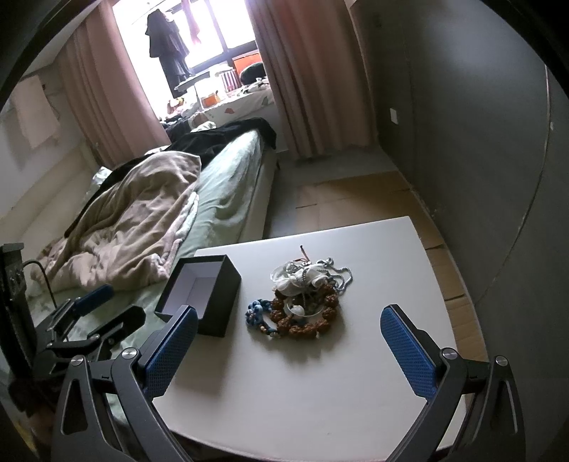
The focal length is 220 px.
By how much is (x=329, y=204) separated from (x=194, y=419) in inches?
44.00

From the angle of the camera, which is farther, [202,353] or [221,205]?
[221,205]

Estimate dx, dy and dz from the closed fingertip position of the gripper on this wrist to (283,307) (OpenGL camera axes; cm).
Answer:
(-0.6, -4.6, -15.3)

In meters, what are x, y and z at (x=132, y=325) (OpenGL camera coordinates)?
(-0.115, -0.060, -0.125)

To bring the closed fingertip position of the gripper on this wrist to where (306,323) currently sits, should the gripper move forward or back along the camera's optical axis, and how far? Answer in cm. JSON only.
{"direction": "forward", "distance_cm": 13.3}

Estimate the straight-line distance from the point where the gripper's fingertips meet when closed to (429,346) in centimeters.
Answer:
8.3

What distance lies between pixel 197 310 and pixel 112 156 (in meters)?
2.210

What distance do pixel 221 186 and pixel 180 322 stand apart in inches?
26.57

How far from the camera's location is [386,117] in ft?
3.721

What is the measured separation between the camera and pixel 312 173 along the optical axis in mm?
1454

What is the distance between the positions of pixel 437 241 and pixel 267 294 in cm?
81.8

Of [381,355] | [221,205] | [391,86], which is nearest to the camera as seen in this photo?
[381,355]

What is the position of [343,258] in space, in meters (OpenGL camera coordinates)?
(0.086, -0.021, -0.332)

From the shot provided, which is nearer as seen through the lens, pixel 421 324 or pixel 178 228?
pixel 421 324

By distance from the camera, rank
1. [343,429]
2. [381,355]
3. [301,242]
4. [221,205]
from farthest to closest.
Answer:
[221,205]
[301,242]
[381,355]
[343,429]

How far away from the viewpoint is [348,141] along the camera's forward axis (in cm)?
147.6

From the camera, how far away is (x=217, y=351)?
0.275 m

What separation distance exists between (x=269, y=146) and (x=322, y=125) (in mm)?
427

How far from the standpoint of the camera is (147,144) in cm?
148.5

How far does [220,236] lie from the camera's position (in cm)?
60.0

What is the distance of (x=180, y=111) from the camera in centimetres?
184.8

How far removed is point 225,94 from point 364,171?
165.5 centimetres

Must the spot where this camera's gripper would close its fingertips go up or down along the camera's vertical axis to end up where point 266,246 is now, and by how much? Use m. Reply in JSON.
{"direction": "up", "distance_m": 0.033}

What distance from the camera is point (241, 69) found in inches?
66.57

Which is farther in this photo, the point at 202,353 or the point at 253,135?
the point at 253,135

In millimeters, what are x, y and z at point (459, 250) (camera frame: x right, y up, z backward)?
(650, -19, -645)

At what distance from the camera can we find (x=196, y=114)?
4.738ft
